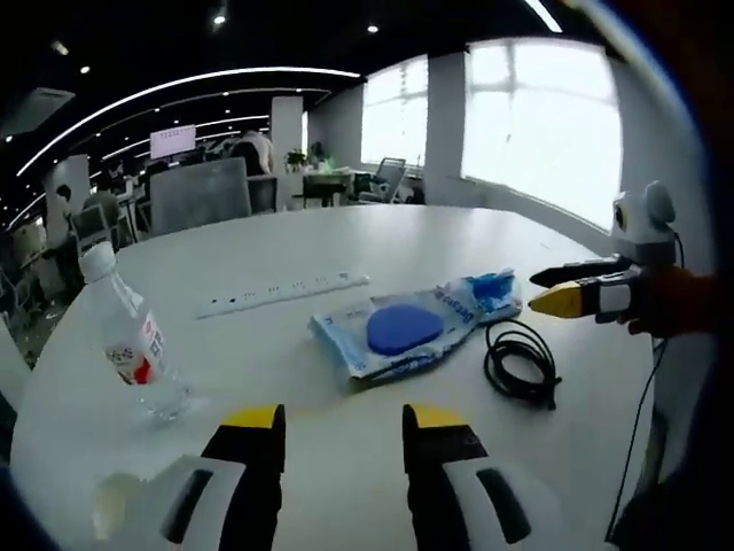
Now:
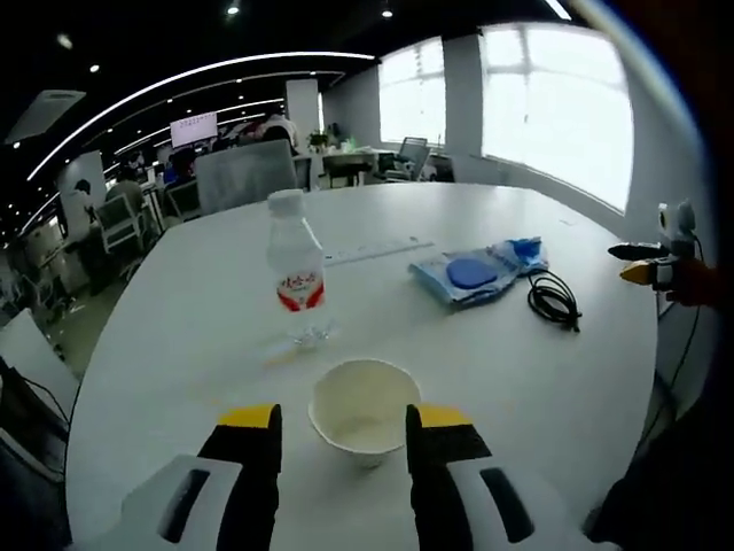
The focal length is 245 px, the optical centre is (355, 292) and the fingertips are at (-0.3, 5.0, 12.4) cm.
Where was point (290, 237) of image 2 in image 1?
[106, 303]
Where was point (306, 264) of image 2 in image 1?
[123, 336]
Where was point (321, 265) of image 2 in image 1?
[144, 335]
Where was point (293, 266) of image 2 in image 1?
[115, 338]
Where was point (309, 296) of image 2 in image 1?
[134, 372]
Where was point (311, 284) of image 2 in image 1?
[130, 360]
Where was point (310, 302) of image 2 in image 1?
[138, 378]
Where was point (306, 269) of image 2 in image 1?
[123, 342]
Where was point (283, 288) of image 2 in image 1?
[110, 360]
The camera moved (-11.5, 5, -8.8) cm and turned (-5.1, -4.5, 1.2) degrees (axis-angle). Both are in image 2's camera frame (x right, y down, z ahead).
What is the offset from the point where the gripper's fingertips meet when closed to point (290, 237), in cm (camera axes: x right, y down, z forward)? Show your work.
Match in image 1: (106, 303)
Lens distortion: too large to triangulate
Depth ~ 21.4 cm
Right of the camera ~ -5.9 cm
Down from the camera ~ -5.0 cm
From the fingertips = (right, down, depth) - fingertips = (-5.9, -5.0, 21.4) - (-0.3, 5.0, 12.4) = (-5.6, -10.0, 9.0) cm
Would closing now pinch that exact spot? no
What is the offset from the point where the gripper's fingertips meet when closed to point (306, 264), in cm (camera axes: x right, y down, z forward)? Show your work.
Match in image 1: (123, 336)
Lens distortion: too large to triangulate
Depth ~ 23.0 cm
Right of the camera = (x - centre x) * depth / focal length = (306 - 355) * 23.0 / 245 = -4.6 cm
Down from the camera = (y - centre y) * depth / focal length = (264 - 292) * 23.0 / 245 = -2.6 cm
From the fingertips = (right, down, depth) - fingertips = (-4.6, -2.6, 23.0) - (-0.3, 5.0, 12.4) = (-4.3, -7.6, 10.6) cm
Would closing now pinch that exact spot? no
